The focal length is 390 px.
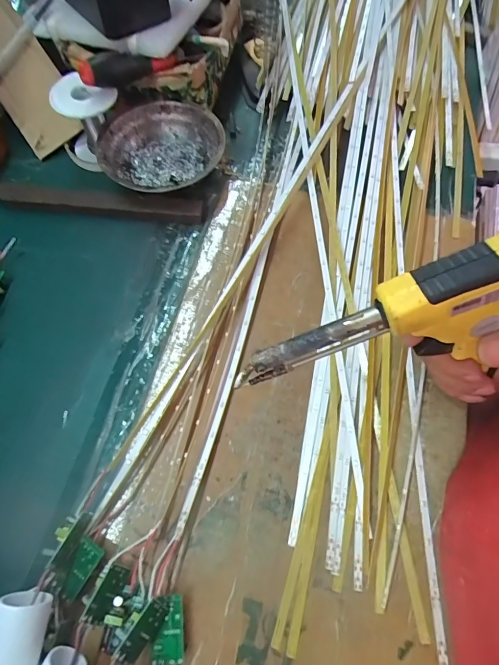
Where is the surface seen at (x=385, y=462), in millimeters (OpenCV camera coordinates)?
(106, 102, 304)

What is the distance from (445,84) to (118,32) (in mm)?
351

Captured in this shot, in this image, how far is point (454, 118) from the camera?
0.424 metres

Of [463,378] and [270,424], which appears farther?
[270,424]

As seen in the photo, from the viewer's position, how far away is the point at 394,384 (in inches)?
12.85

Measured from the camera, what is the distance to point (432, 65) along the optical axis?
0.450 m

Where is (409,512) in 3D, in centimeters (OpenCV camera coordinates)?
(11.9, 13.5, 29.0)

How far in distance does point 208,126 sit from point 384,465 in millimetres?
374

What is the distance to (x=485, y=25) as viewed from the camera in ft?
1.592

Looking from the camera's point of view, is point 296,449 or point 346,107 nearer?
point 296,449

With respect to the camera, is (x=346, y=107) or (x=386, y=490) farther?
(x=346, y=107)

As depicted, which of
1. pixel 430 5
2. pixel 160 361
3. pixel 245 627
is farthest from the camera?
pixel 430 5

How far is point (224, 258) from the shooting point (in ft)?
1.249

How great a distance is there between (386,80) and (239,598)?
518 mm

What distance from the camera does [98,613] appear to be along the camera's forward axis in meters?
0.254

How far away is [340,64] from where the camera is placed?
1.466 feet

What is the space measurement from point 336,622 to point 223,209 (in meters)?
0.366

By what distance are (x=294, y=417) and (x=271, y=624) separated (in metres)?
0.142

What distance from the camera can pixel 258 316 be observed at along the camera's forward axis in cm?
35.7

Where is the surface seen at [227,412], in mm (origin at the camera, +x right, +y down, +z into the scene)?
(-18, 66, 322)

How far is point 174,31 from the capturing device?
0.398 metres

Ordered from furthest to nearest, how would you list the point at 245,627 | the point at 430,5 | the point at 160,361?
1. the point at 430,5
2. the point at 160,361
3. the point at 245,627

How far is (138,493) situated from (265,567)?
0.356 feet
